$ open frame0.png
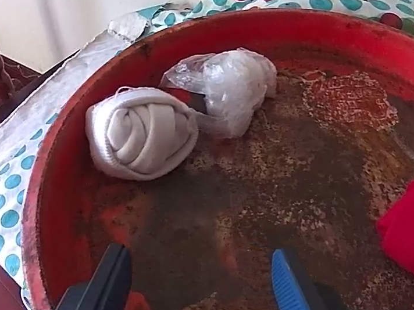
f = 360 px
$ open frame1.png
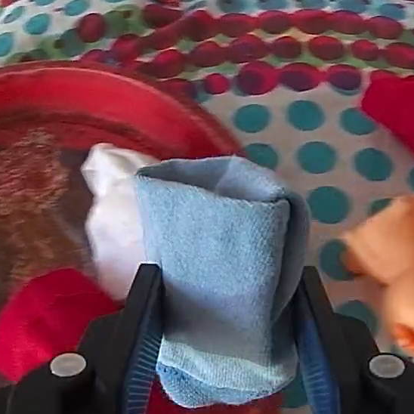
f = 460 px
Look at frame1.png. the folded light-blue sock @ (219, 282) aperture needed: 3.2 cm
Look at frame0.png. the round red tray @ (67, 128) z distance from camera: 18.9 cm
